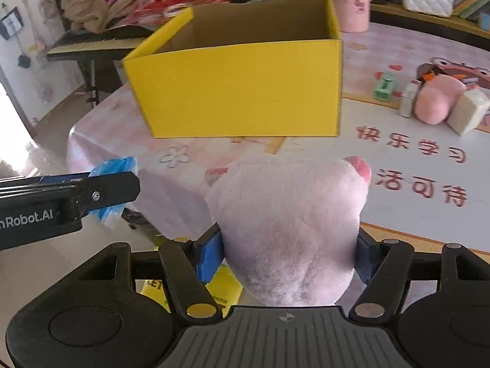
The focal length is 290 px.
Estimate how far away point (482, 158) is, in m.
0.283
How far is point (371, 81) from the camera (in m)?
0.412
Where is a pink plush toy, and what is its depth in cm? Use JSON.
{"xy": [285, 215], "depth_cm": 10.8}
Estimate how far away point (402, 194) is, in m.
0.261
